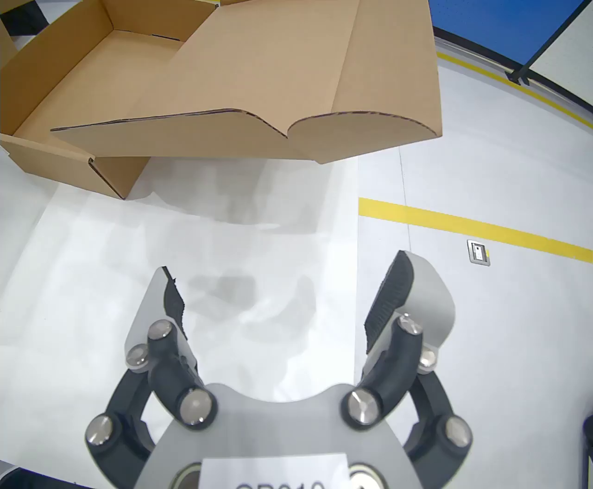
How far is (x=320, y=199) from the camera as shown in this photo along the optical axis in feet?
0.964

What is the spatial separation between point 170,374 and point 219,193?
239 mm

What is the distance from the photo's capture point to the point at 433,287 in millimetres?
83

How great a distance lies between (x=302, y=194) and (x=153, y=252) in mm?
188

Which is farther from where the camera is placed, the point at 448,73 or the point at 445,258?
the point at 448,73

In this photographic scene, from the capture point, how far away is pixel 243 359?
0.712 feet

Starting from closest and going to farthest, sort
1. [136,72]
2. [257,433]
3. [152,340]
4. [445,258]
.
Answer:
[257,433], [152,340], [136,72], [445,258]

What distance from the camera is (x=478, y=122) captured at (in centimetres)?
119.1

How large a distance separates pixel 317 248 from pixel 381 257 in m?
0.598

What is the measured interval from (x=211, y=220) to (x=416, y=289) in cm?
23.4

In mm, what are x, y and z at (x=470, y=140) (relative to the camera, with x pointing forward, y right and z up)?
(1123, 965, 548)

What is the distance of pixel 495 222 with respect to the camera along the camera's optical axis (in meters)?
0.938

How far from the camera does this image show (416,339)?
72mm

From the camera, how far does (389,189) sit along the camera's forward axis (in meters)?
0.923

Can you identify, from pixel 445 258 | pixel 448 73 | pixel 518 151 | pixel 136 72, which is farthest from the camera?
pixel 448 73

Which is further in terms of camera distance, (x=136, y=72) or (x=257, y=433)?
(x=136, y=72)

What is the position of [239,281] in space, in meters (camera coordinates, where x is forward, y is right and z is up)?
(0.243, -0.056, -0.043)

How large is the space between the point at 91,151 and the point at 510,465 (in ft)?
4.123

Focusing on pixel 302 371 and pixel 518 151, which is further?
pixel 518 151

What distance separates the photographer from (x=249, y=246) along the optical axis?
0.847 ft

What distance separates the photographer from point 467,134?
1139 mm

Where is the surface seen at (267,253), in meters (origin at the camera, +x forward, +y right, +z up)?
(0.258, -0.028, -0.013)

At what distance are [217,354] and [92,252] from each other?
174 millimetres
